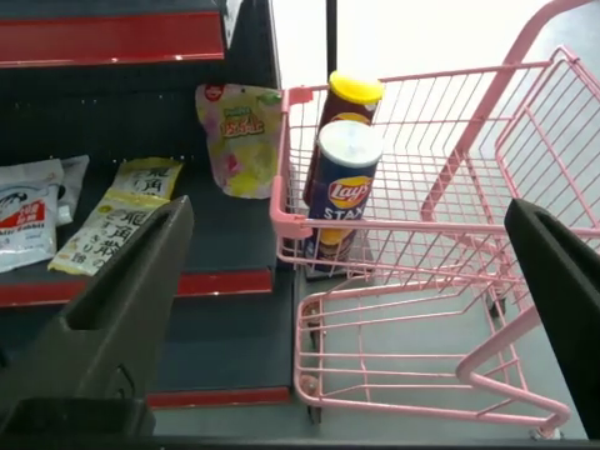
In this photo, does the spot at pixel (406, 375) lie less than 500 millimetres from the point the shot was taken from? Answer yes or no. No
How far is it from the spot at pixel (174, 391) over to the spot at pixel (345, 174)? About 785 millimetres
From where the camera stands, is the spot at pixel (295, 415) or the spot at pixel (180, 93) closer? The spot at pixel (180, 93)
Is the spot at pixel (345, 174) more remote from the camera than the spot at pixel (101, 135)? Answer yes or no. No
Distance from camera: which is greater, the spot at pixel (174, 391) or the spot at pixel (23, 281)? The spot at pixel (174, 391)
